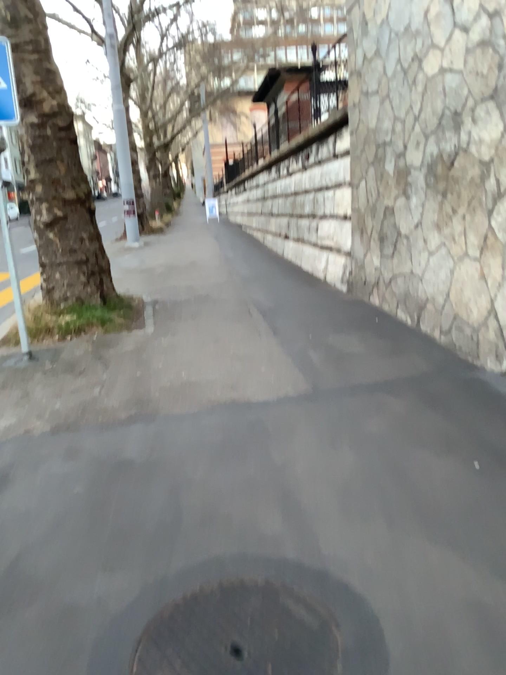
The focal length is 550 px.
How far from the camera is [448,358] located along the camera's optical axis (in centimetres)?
458

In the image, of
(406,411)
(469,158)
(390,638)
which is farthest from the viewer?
(469,158)

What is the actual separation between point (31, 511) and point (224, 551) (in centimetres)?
111

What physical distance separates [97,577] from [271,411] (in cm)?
183

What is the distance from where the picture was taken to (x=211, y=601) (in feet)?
6.86

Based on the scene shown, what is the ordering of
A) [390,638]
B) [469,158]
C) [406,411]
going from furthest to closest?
1. [469,158]
2. [406,411]
3. [390,638]

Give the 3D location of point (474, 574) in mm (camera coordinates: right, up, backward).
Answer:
(847, -931, -2107)

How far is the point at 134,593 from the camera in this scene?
2.16 metres

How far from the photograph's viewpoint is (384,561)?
2223 millimetres

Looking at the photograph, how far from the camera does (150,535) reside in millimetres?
2535

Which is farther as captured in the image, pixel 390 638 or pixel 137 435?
pixel 137 435

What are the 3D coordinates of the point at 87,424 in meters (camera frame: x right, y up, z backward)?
(-1.18, -0.67, -3.95)

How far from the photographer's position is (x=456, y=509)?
8.32 feet

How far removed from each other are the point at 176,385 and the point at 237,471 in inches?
65.2

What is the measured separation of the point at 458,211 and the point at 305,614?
333 centimetres

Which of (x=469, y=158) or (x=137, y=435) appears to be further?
(x=469, y=158)

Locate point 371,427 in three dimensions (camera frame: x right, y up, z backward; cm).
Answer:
(75, -61, -345)

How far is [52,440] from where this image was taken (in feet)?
12.2

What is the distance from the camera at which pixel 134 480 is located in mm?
3055

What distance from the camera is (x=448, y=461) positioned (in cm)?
296

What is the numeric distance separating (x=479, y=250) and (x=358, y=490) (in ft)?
7.81

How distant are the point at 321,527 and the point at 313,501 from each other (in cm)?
22
